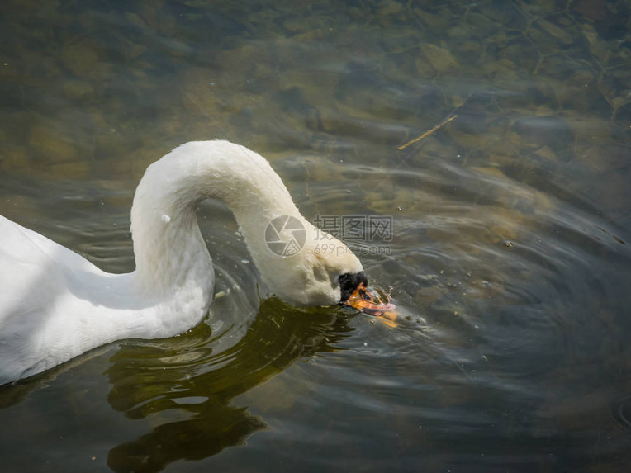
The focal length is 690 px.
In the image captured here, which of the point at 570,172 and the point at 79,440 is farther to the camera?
the point at 570,172

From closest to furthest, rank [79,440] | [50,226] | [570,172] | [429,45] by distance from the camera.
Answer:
[79,440], [50,226], [570,172], [429,45]

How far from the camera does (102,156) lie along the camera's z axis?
5793 mm

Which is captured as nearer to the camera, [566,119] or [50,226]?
[50,226]

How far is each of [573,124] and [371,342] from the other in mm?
3509

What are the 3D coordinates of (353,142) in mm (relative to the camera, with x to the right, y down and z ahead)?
(345, -844, 6186)

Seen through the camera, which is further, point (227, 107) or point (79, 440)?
point (227, 107)

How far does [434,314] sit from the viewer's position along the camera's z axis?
455cm

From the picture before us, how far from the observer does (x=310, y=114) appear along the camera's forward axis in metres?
6.44

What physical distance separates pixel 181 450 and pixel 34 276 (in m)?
1.24

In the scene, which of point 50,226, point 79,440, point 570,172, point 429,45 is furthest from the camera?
point 429,45

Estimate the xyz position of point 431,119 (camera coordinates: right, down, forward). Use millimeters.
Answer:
(1087, -1099, 6449)

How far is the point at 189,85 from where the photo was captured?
6610 mm

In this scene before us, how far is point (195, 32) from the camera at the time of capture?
719 centimetres

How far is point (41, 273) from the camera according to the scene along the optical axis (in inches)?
151

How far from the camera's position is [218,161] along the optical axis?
3823 mm

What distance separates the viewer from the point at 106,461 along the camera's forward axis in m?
3.46

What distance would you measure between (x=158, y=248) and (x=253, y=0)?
451 centimetres

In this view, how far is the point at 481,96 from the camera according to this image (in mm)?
6744

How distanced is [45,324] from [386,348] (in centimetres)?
199

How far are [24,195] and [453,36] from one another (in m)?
4.61

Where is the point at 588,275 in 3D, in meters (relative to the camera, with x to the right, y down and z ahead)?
(1.97, 0.28, 4.95)

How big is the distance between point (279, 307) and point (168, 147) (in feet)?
6.84
